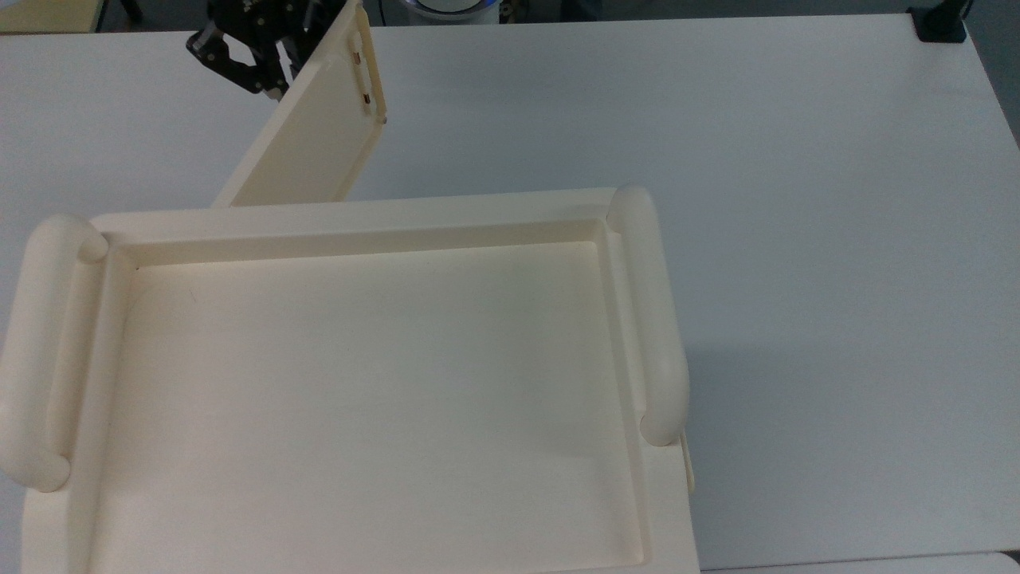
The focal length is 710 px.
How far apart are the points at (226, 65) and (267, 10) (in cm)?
5.2
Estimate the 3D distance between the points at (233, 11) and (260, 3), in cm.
2.2
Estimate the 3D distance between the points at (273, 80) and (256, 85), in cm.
1.6
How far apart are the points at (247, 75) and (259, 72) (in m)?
0.017
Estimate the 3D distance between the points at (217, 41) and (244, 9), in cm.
3.3
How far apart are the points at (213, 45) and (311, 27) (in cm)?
9.0
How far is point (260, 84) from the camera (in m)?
0.574
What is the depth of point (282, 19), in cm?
55.2
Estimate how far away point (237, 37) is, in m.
0.538
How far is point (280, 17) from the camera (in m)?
0.550
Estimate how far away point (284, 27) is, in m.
0.558
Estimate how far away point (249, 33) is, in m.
0.541
